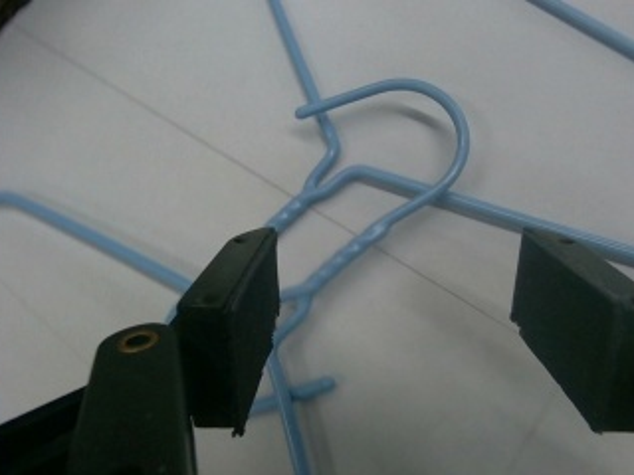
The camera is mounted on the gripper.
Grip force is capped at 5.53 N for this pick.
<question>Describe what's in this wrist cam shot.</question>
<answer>Blue wire hangers lie overlapping on a pale surface with thin seam lines, with dark gripper jaws in view at the left and right.</answer>
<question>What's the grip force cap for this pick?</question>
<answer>5.53 N</answer>
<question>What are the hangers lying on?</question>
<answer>a pale, flat surface</answer>
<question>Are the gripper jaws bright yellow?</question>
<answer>No, they're dark, nearly black</answer>
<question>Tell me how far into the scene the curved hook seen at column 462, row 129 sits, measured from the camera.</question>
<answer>I'd say 150 millimeters.</answer>
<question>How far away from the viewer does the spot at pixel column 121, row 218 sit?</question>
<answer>The camera is 180 millimeters from the spot at pixel column 121, row 218.</answer>
